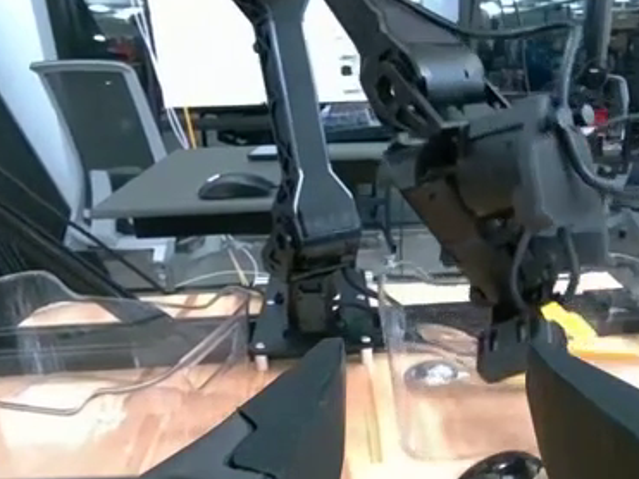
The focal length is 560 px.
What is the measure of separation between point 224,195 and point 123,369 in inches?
18.26

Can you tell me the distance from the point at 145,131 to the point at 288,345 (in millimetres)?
1568

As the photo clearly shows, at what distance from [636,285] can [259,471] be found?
648mm

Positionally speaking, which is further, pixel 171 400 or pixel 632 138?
pixel 632 138

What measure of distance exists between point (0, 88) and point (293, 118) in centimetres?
298.9

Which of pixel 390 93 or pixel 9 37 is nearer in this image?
pixel 390 93

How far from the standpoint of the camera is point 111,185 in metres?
2.158

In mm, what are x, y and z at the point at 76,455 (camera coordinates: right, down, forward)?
(-186, 168, 452)

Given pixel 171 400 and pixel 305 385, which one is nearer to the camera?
pixel 305 385

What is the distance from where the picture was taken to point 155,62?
2.835 meters

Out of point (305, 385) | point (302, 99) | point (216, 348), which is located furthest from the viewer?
point (302, 99)

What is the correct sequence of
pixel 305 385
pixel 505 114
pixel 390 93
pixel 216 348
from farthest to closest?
pixel 216 348
pixel 390 93
pixel 505 114
pixel 305 385

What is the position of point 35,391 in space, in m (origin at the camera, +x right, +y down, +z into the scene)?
(-0.260, 0.142, 0.549)

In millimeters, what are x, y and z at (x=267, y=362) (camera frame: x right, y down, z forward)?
(-49, 123, 562)

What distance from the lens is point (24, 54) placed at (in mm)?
3072

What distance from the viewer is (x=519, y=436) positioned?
418 mm

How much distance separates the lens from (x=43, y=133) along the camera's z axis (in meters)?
3.157

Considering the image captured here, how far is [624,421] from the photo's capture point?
6.7cm

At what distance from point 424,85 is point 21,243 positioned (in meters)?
0.410

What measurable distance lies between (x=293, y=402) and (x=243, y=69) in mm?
2936

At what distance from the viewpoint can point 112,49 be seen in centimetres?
335.9

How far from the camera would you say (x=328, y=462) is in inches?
3.23

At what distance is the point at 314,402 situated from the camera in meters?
0.076
